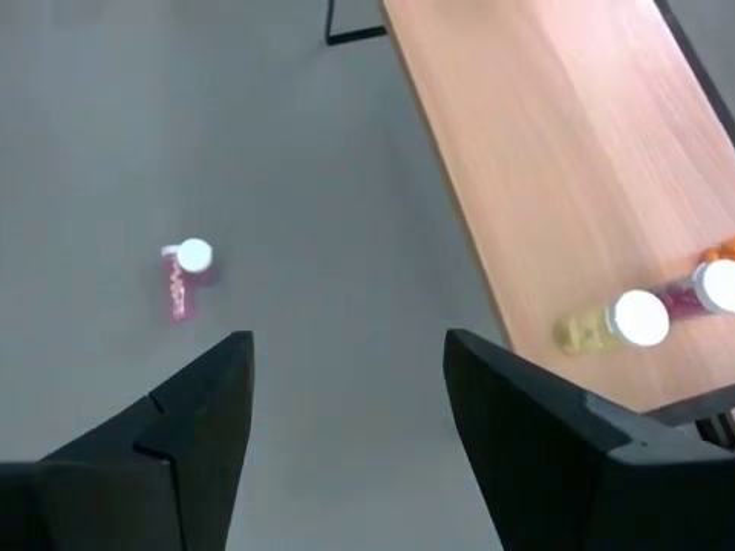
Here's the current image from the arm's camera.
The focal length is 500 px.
**Question:** Should a person facing the camera turn right to look at the small bottle at pixel (628, 322)? Return JSON.
**Answer:** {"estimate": "no"}

**Question:** If this photo were flipped left to right, which half would the small bottle at pixel (628, 322) appear in, right or left? Return JSON.
**Answer:** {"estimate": "left"}

**Question:** If I push the white cap at pixel (726, 290) from its right side, will it move toward the centre or away from the centre of the photo? Return JSON.
**Answer:** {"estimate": "toward the centre"}

**Question:** Should a person facing the camera turn left to look at the white cap at pixel (726, 290)? Return JSON.
**Answer:** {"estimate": "yes"}

